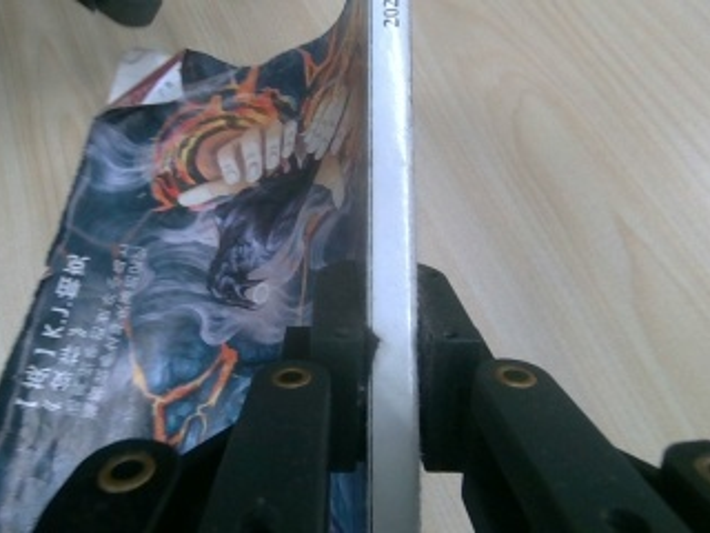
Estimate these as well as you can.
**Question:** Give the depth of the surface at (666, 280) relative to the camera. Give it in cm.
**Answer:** 19 cm

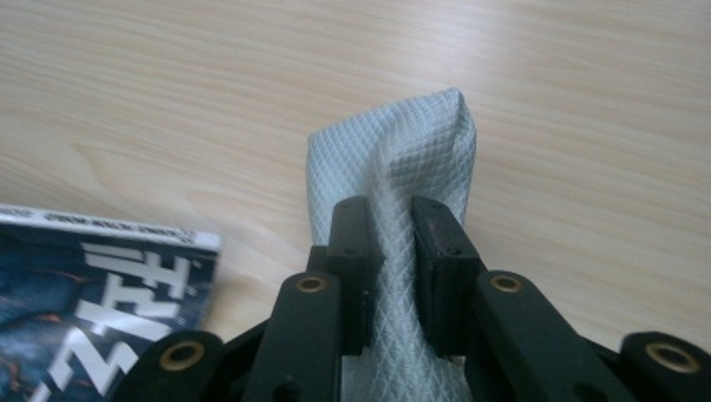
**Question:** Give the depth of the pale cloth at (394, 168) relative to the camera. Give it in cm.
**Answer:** 10 cm

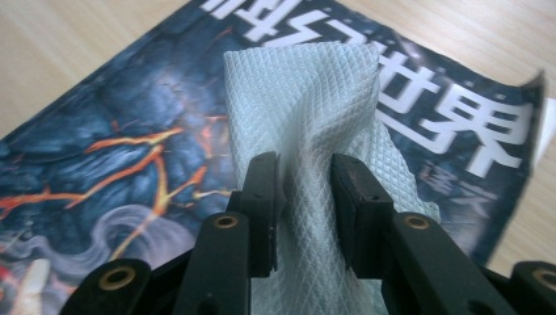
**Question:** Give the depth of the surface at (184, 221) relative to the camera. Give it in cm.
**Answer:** 11 cm

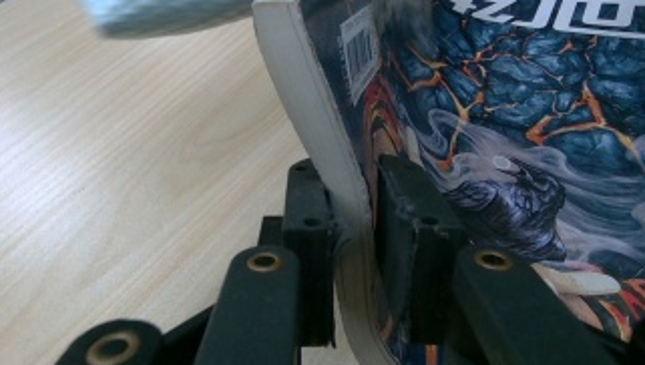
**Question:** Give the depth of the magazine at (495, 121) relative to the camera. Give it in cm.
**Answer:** 20 cm

